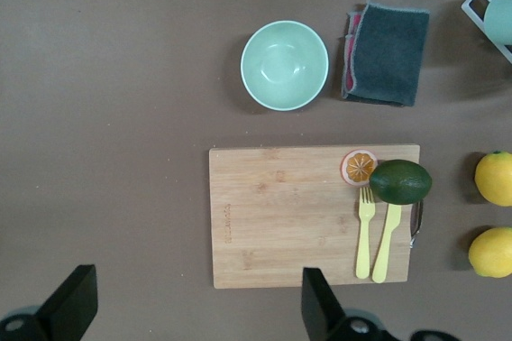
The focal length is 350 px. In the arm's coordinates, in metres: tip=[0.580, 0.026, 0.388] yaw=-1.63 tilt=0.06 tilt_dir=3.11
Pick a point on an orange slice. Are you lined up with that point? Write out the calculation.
Orange slice: pixel (359, 164)
Going straight down, the gripper lands at: (216, 143)
Error right in the picture ≈ 0.221 m
Error up in the picture ≈ -0.033 m
Picture right, in the arm's axes = (cos(yaw), sin(yaw)) = (cos(-1.63), sin(-1.63)) = (-0.059, -0.998)
Picture up, in the arm's axes = (-sin(yaw), cos(yaw)) = (0.998, -0.059)
Move = error right × picture right + error up × picture up = 0.221 × (-0.059, -0.998) + (-0.033) × (0.998, -0.059) = (-0.046, -0.219) m
Goal = tip + move = (0.580, 0.026) + (-0.046, -0.219) = (0.534, -0.193) m
Distance to move = √((-0.046)² + (-0.219)²) = 0.224 m
Lined up (within 0.02 m)? 0.224 ≥ 0.02, so no
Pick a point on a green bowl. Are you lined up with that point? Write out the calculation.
Green bowl: pixel (284, 57)
Going straight down, the gripper lands at: (216, 143)
Error right in the picture ≈ 0.102 m
Error up in the picture ≈ 0.129 m
Picture right, in the arm's axes = (cos(yaw), sin(yaw)) = (cos(-1.63), sin(-1.63)) = (-0.059, -0.998)
Picture up, in the arm's axes = (-sin(yaw), cos(yaw)) = (0.998, -0.059)
Move = error right × picture right + error up × picture up = 0.102 × (-0.059, -0.998) + 0.129 × (0.998, -0.059) = (0.123, -0.109) m
Goal = tip + move = (0.580, 0.026) + (0.123, -0.109) = (0.703, -0.083) m
Distance to move = √(0.123² + (-0.109)²) = 0.164 m
Lined up (within 0.02 m)? 0.164 ≥ 0.02, so no
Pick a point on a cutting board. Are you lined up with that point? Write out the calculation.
Cutting board: pixel (284, 206)
Going straight down, the gripper lands at: (216, 143)
Error right in the picture ≈ 0.107 m
Error up in the picture ≈ -0.101 m
Picture right, in the arm's axes = (cos(yaw), sin(yaw)) = (cos(-1.63), sin(-1.63)) = (-0.059, -0.998)
Picture up, in the arm's axes = (-sin(yaw), cos(yaw)) = (0.998, -0.059)
Move = error right × picture right + error up × picture up = 0.107 × (-0.059, -0.998) + (-0.101) × (0.998, -0.059) = (-0.107, -0.101) m
Goal = tip + move = (0.580, 0.026) + (-0.107, -0.101) = (0.473, -0.075) m
Distance to move = √((-0.107)² + (-0.101)²) = 0.147 m
Lined up (within 0.02 m)? 0.147 ≥ 0.02, so no
